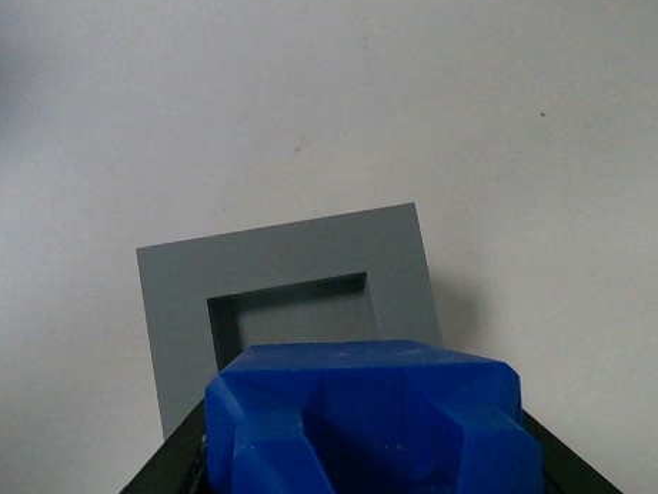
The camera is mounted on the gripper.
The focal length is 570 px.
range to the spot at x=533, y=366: 26 centimeters.
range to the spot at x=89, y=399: 24 centimeters.
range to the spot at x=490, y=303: 26 centimeters.
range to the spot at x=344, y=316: 19 centimeters.
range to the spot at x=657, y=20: 31 centimeters.
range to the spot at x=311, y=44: 29 centimeters.
